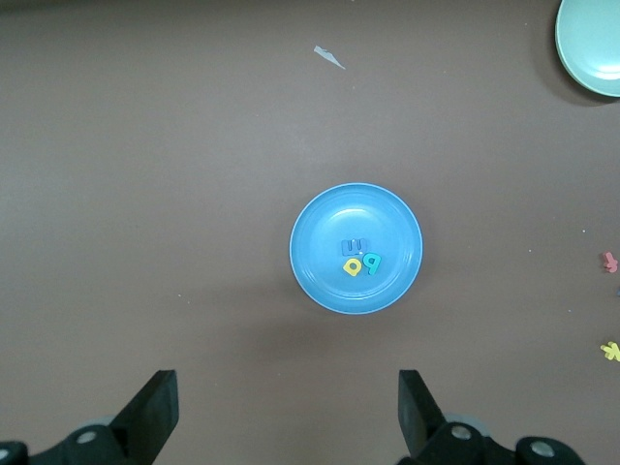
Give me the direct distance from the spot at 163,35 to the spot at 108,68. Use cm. 9.7
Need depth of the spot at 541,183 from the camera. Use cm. 57.5
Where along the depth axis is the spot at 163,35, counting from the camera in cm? 55.3
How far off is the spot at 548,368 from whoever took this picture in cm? 60.1
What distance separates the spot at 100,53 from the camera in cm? 55.5
